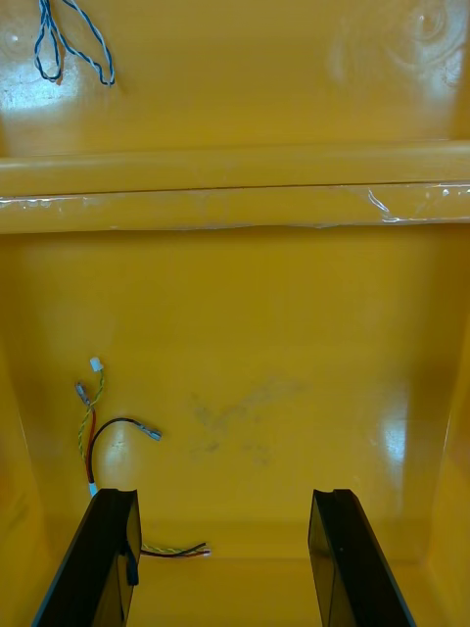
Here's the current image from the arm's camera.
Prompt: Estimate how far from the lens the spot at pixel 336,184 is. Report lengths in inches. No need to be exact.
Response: That's 6 inches.

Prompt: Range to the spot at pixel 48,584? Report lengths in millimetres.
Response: It's about 298 millimetres away.

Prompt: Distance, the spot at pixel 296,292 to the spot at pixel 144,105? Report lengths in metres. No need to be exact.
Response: Close to 0.13 metres.

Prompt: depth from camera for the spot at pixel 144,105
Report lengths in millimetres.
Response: 204 millimetres.

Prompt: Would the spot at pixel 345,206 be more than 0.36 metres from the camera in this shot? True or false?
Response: false

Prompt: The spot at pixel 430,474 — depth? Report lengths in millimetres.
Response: Somewhere near 276 millimetres.

